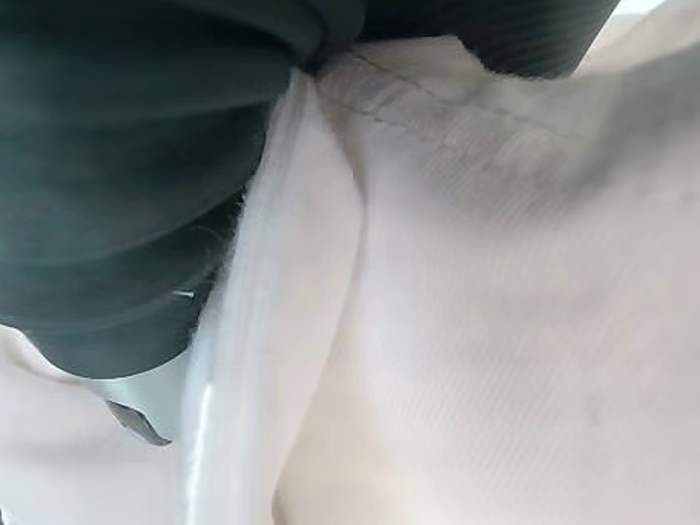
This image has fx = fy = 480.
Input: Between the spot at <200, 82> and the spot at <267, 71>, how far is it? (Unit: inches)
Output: 0.4 inches
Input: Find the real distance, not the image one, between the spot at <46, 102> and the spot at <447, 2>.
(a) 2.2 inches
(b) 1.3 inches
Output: (a)
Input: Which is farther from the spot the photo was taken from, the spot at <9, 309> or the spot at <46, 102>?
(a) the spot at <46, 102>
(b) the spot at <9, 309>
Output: (b)
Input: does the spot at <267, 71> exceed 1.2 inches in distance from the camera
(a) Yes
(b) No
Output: (a)
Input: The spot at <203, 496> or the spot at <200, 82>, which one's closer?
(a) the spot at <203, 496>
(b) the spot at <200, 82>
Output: (b)
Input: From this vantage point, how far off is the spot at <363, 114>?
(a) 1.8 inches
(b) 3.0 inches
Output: (b)
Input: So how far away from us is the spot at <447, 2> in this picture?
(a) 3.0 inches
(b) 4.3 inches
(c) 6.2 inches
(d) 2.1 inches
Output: (a)
